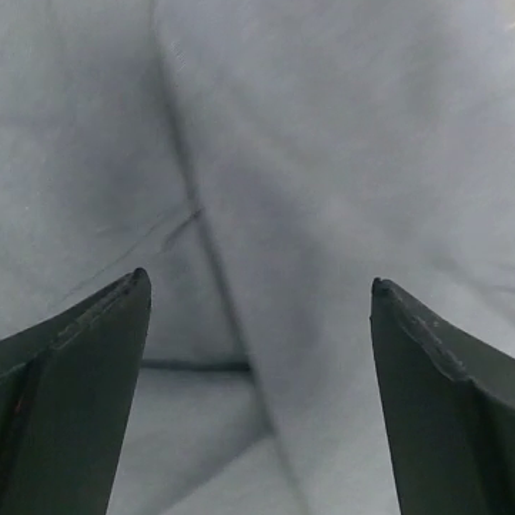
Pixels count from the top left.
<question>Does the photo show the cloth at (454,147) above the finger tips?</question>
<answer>yes</answer>
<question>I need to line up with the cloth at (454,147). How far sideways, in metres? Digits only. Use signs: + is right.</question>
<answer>0.071</answer>
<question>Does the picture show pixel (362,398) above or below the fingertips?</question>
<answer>below</answer>
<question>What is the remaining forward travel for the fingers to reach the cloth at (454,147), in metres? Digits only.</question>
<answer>0.077</answer>
